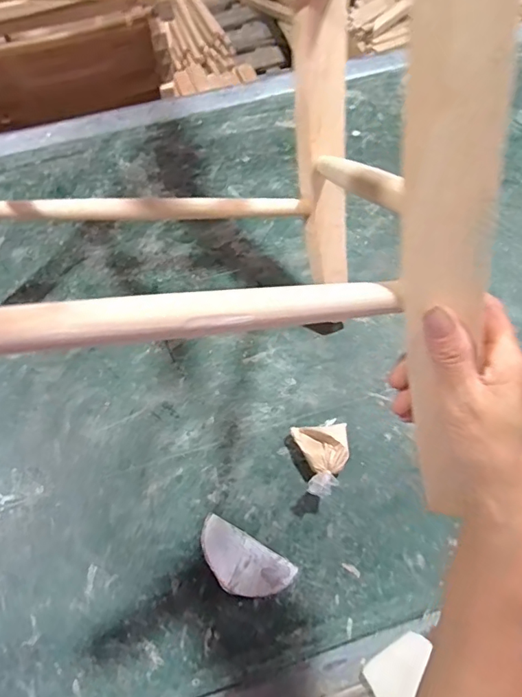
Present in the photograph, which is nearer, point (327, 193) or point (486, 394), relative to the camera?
point (486, 394)

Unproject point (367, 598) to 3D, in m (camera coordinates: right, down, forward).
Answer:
(0.116, 0.270, 0.538)

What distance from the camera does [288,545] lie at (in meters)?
0.56

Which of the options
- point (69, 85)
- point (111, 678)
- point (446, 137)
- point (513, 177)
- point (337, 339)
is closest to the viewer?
point (446, 137)

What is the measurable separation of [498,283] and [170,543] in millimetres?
546

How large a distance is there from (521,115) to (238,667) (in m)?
0.91

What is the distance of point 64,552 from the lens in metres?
0.56

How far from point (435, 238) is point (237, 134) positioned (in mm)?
631

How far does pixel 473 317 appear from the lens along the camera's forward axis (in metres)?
0.28

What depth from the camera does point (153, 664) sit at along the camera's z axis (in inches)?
20.19

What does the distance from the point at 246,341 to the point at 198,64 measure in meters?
1.24

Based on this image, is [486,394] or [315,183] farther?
[315,183]

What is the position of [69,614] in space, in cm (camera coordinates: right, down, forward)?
(-20.4, 28.4, 53.1)

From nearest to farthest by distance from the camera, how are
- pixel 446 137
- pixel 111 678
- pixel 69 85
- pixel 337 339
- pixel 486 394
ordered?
pixel 446 137, pixel 486 394, pixel 111 678, pixel 337 339, pixel 69 85

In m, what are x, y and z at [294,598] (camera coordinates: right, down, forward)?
(0.036, 0.271, 0.539)

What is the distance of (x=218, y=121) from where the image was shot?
824 mm

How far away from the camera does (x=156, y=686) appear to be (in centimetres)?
50.3

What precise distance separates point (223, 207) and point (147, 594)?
44.4cm

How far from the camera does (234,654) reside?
0.52m

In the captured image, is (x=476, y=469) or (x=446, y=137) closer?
(x=446, y=137)

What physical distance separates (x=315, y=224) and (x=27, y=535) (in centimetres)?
48.9

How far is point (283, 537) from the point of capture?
56.4 cm

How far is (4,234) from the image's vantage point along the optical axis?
71.9 cm
